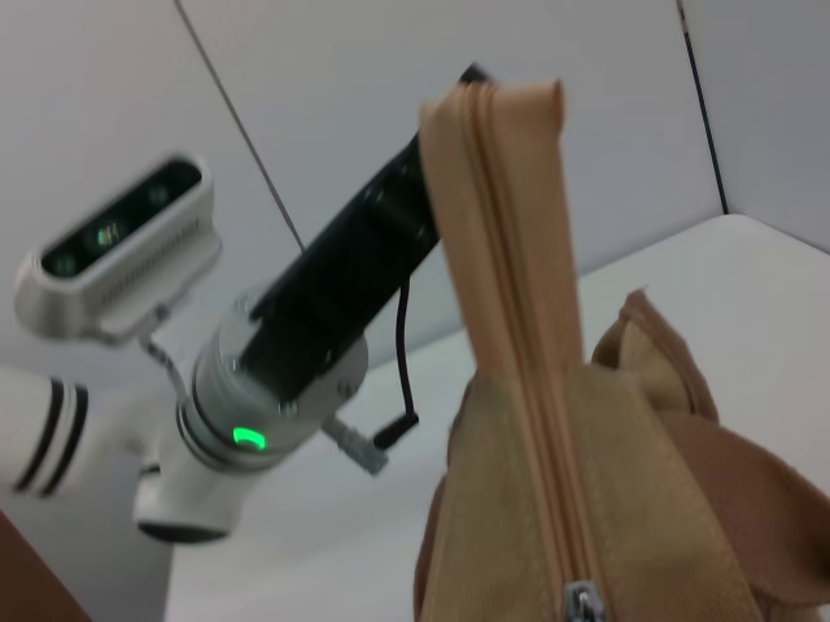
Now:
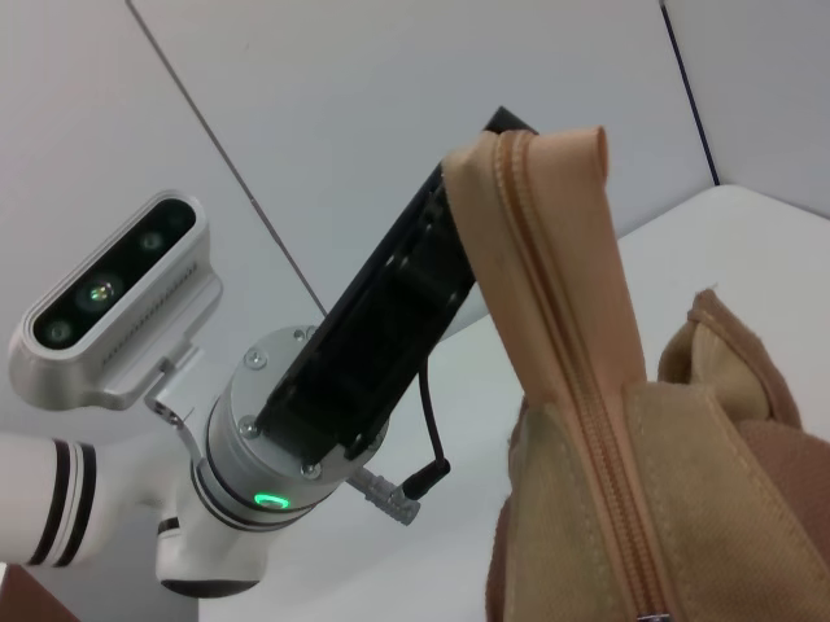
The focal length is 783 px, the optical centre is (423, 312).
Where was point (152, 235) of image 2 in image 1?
[159, 187]
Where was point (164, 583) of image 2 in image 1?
[140, 527]
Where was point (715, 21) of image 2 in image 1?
[736, 51]
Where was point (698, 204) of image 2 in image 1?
[705, 229]
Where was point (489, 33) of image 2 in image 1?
[515, 41]
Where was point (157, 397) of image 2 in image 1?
[151, 338]
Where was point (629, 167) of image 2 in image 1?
[640, 186]
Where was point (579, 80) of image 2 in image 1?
[598, 97]
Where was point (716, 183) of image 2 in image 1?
[725, 211]
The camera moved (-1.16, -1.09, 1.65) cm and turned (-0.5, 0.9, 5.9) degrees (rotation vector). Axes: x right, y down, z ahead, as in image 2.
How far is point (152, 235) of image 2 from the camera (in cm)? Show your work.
Same point in image 1: (159, 187)
Lens distortion: small
With the camera's turn undone = (159, 187) rotated by (0.5, -0.9, -5.9) degrees = (133, 208)
Disparity in y = 208 - 235 = -27 px
Pixels from centre = 208 - 312 = -104 px
Depth = (focal length * move down - pixels from centre * move ahead) / disparity = (783 * (-1.09) - (-104) * 1.65) / (-27) = (-853.47 - (-171.6)) / (-27) = -681.87 / (-27) = 25.3 cm
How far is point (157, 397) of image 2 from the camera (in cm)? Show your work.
Same point in image 1: (151, 338)
Lens distortion: small
With the camera's turn undone = (151, 338) rotated by (0.5, -0.9, -5.9) degrees = (141, 360)
Disparity in y = 360 - 397 = -37 px
Pixels from centre = 360 - 312 = 48 px
Depth = (focal length * move down - pixels from centre * move ahead) / disparity = (783 * (-1.09) - 48 * 1.65) / (-37) = (-853.47 - 79.2) / (-37) = -932.67 / (-37) = 25.2 cm
